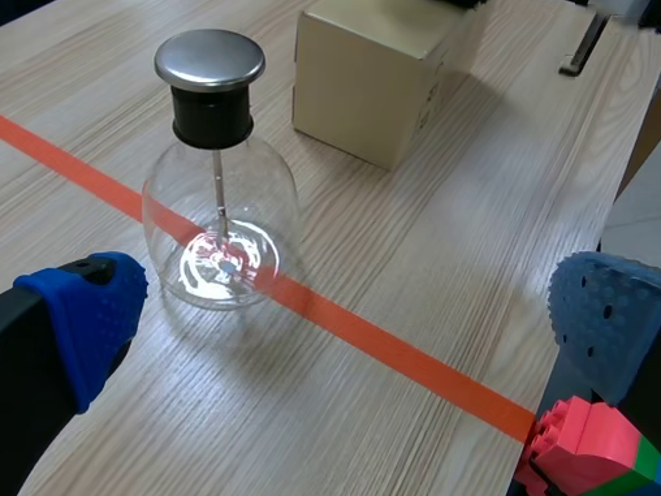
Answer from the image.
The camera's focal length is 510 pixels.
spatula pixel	not in the image
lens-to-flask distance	10 inches
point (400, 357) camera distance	12 inches
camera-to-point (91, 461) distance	10 inches
